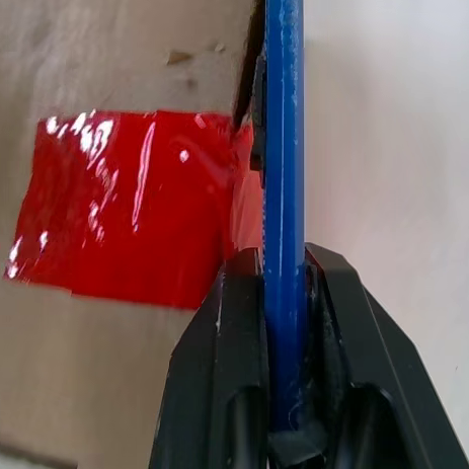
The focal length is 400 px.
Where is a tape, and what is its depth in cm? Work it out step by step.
Location: (125, 205)
Edges: (127, 300), (152, 112)
Size in the image = √((152 - 127)² + (300 - 112)²) = 190 px
Actual size ≈ 5.4 cm
Distance from the camera = focal length · actual size / size in the image = 400 · 5.4 / 190 = 11.4 cm
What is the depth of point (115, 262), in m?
0.114
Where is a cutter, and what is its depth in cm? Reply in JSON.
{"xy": [283, 186], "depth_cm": 7.0}
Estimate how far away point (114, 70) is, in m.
0.131
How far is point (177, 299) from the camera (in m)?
0.113
